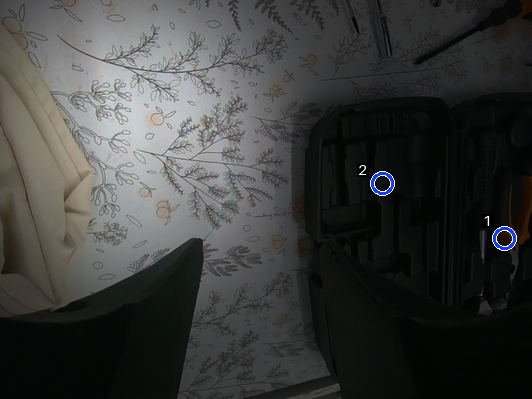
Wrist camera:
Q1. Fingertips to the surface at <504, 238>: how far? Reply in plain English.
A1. The distance separating the surface at <504, 238> from the fingertips is 33.1cm.

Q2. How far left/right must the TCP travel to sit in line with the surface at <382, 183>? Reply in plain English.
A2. Lining my fingers up with the surface at <382, 183> takes a sideways move of 10.3cm right.

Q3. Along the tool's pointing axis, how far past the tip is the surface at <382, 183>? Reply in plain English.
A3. In the pointing direction, the distance still to close between the jaws and the surface at <382, 183> is 11.1cm.

